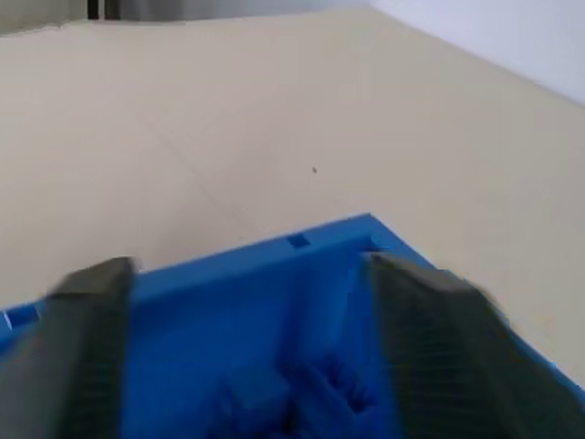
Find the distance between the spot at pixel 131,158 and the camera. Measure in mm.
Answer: 399 mm
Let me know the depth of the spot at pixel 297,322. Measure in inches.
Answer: 7.8 in
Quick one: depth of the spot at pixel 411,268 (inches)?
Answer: 3.6 in
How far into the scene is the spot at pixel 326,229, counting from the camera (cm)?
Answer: 19.8 cm
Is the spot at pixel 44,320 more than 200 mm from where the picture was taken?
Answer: no
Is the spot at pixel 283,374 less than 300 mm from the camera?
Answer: yes
